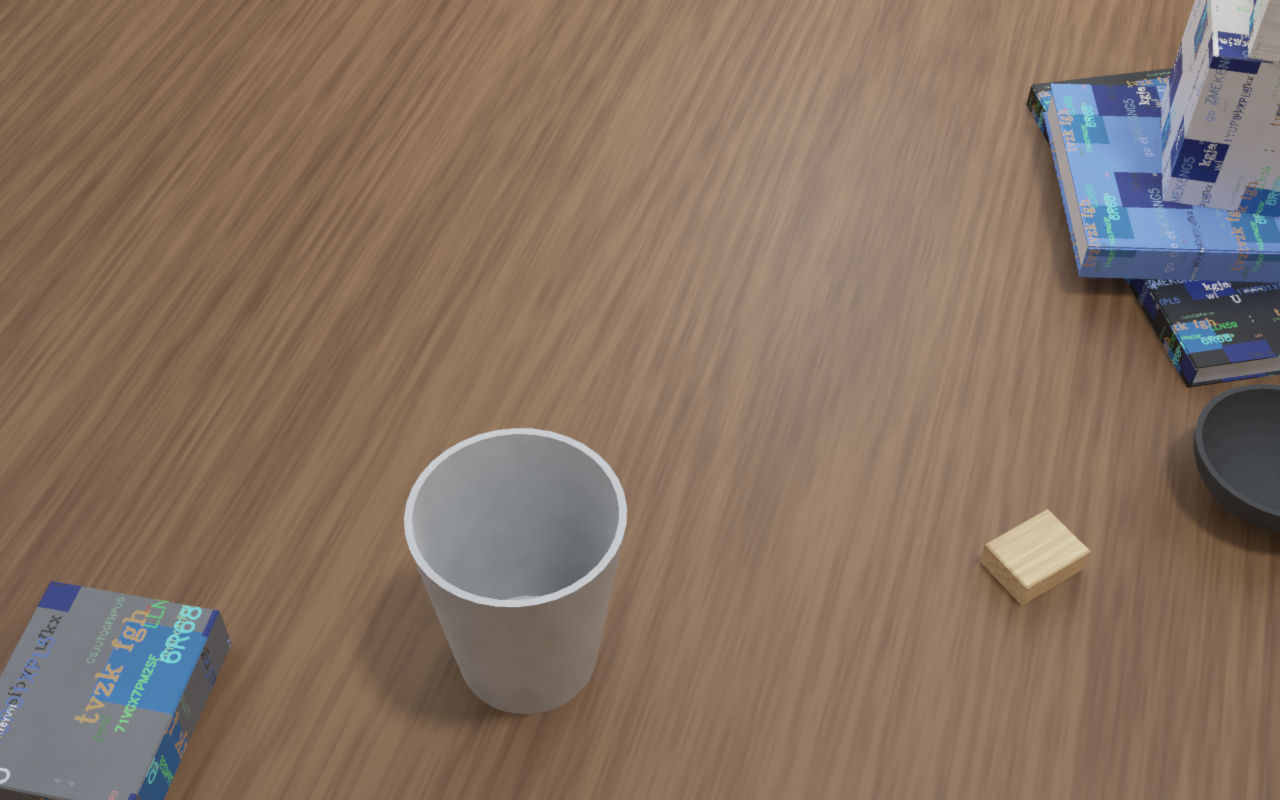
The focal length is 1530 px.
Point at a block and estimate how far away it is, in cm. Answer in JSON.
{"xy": [1034, 556], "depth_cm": 69.2}
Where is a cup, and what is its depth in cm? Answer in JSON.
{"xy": [519, 547], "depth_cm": 66.7}
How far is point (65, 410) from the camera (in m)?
0.763
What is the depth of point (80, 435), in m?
0.752
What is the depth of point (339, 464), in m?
0.742
